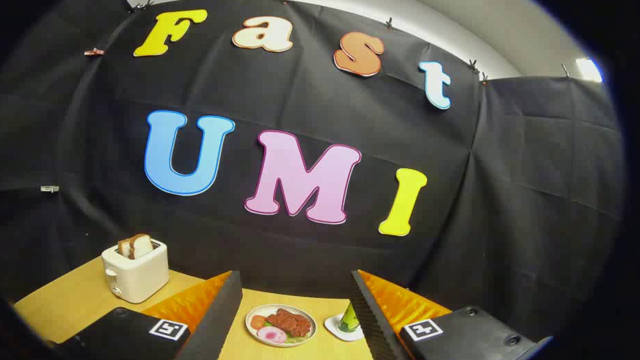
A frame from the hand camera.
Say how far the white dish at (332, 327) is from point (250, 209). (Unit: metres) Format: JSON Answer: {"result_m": 0.494}
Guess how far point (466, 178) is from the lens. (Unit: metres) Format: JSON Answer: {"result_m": 0.844}
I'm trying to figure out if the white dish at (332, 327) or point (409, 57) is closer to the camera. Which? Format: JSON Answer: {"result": "white dish at (332, 327)"}
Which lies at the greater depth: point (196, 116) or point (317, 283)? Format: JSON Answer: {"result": "point (317, 283)"}
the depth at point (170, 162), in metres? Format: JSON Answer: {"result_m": 0.618}
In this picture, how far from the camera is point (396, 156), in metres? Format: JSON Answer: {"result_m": 0.773}
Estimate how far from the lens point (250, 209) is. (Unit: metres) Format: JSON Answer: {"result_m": 0.686}
